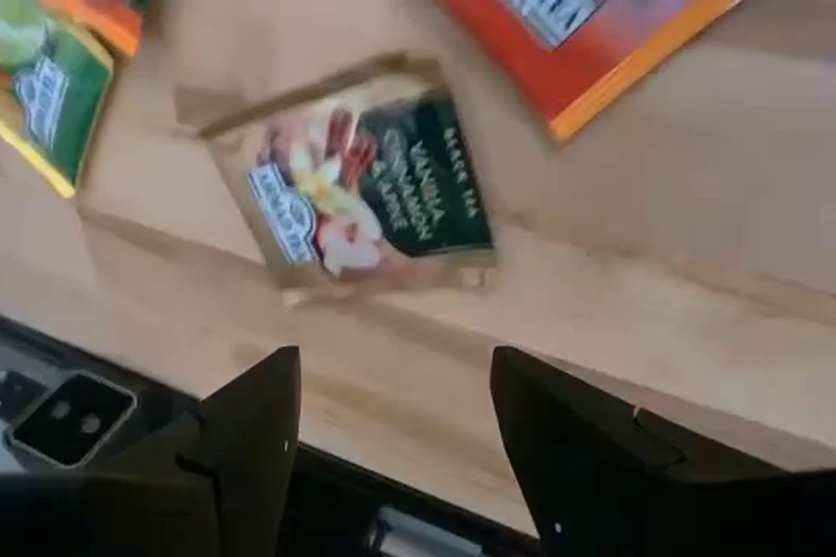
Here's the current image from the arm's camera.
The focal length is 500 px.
For pointing straight at the brown-edged sachet at pixel x=364, y=189, is the needed shift up or down in the camera frame? -> up
Sideways, where's the brown-edged sachet at pixel x=364, y=189 compared to the fingertips? (in centimetres) -> left by 0.8 centimeters
How far must the jaws travel forward to reach the level of the brown-edged sachet at pixel x=364, y=189? (in centimetres) -> around 4.7 centimeters
